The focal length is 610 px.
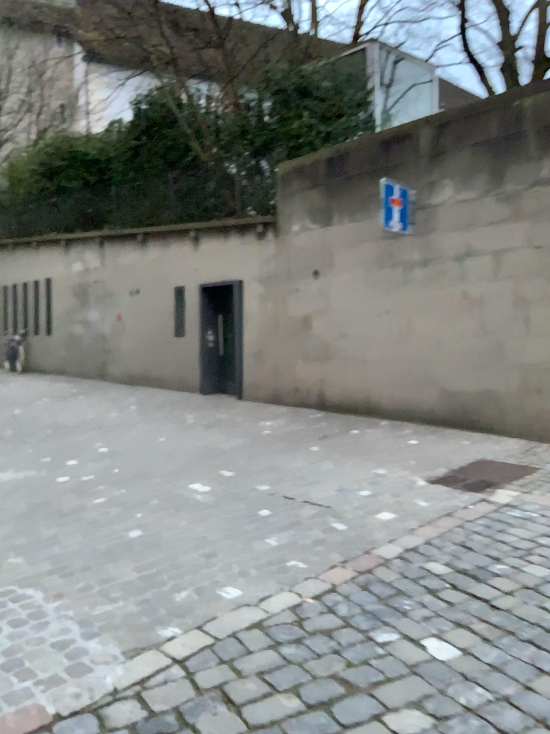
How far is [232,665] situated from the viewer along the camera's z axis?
2289 mm

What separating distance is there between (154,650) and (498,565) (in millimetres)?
1780

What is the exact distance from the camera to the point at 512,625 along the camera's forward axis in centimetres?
253

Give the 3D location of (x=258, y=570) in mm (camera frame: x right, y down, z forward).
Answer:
(-82, 1079, 3111)

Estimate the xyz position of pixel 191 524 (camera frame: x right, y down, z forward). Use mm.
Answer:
(-510, 1032, 3799)

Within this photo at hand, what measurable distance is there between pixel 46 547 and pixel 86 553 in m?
0.29

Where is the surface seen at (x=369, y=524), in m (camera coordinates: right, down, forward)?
(0.59, 1.02, 3.74)

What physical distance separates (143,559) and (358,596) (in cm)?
118

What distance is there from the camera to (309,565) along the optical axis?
3178 millimetres

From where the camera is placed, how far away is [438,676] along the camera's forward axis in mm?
2197

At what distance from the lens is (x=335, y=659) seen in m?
2.32

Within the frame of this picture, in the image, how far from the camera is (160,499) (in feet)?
14.3

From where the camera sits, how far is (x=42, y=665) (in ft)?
7.60

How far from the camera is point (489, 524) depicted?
3.68 m

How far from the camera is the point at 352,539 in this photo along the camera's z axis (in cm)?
352
